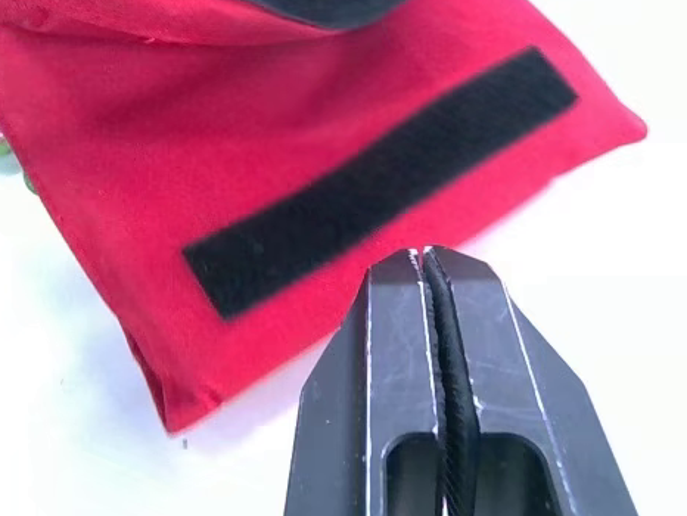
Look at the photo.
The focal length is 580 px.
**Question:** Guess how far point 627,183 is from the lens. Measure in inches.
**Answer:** 8.1in

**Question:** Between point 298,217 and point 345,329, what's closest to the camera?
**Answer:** Point 345,329

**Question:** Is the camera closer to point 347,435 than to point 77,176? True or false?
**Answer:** True

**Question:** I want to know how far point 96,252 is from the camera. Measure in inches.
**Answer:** 6.6in

